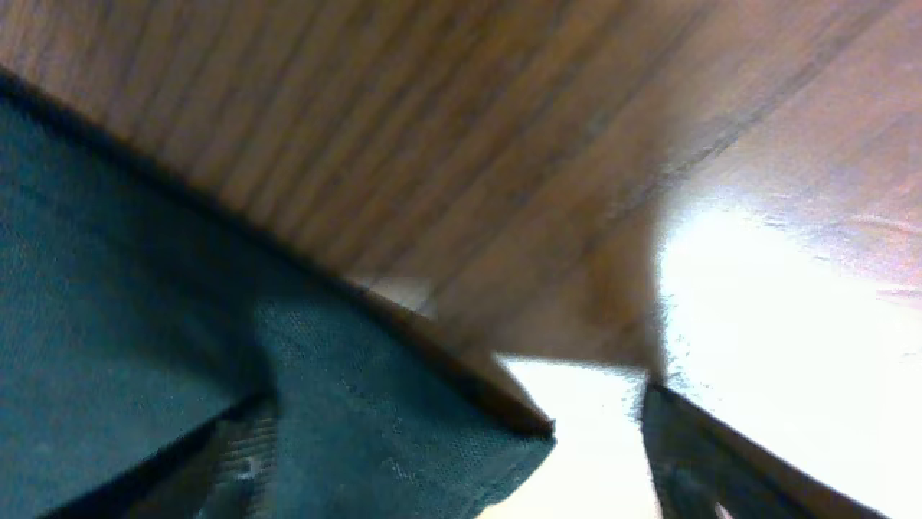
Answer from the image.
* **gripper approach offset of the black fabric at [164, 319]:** 0.8 centimeters
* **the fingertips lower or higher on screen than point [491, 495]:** higher
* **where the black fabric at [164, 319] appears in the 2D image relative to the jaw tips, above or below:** above
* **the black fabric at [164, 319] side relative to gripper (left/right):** left
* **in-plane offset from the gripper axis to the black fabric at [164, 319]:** left by 5.9 centimeters, up by 2.1 centimeters
